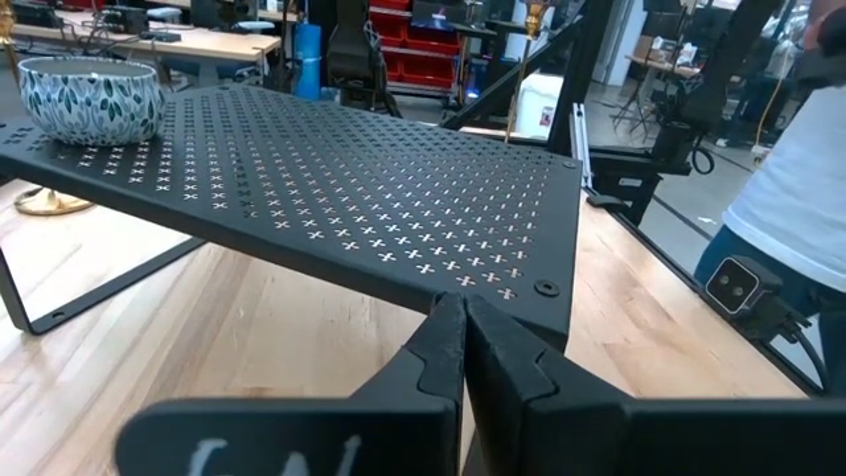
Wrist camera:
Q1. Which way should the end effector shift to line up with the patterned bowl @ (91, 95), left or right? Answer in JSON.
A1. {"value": "left"}

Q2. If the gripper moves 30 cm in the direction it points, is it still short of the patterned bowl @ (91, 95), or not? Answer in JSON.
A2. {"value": false}

